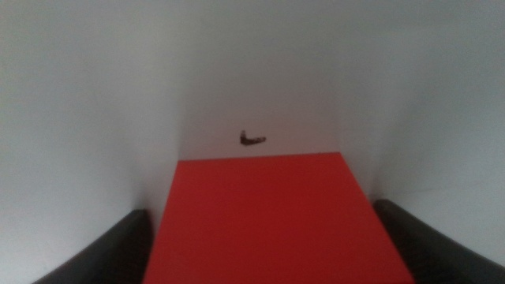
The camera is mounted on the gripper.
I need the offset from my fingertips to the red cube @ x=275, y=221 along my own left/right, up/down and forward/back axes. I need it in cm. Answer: 0.0 cm right, 2.4 cm up, 3.0 cm back
